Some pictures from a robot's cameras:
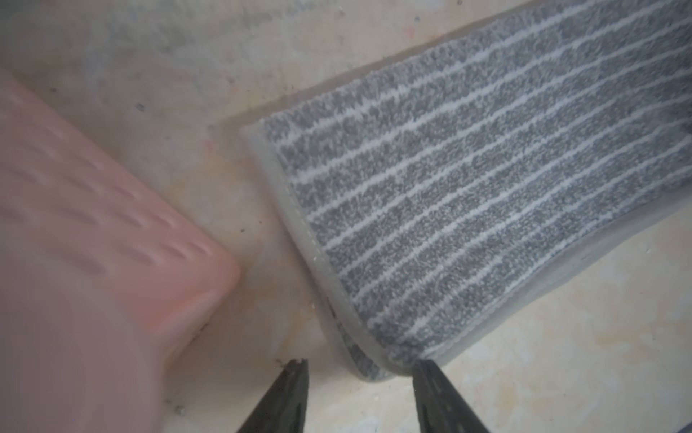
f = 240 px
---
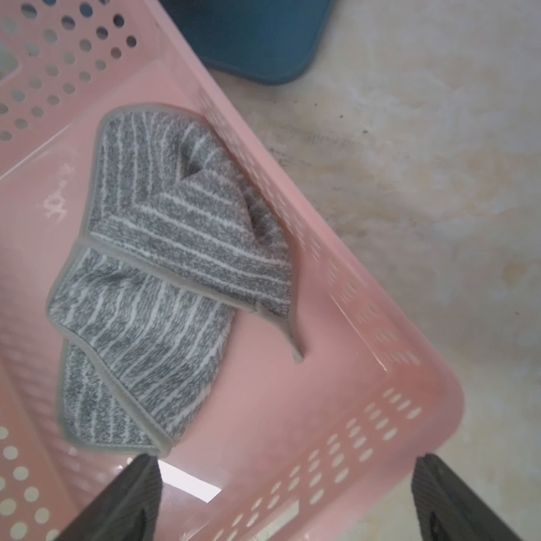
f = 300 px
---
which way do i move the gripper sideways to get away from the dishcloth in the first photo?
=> left
